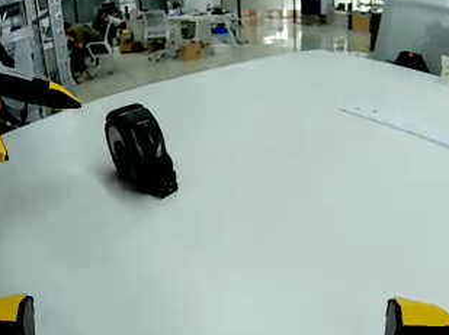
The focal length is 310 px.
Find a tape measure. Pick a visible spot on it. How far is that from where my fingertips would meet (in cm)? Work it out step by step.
Where the fingertips would meet: pixel (219, 291), depth: about 12.5 cm
Tape measure: pixel (138, 150), depth: about 31.2 cm
Ahead = object depth - fingertip depth = 31.2 - 12.5 = 18.7 cm
Right of the fingertips: about -7.8 cm
Down from the fingertips: about -6.3 cm
Total distance = sqrt(ahead^2 + right^2 + down^2) = sqrt(18.7^2 + (-7.8)^2 + (-6.3)^2) = 21.2 cm
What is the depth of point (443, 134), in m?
0.410
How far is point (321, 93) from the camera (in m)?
0.605
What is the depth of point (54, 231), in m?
0.276
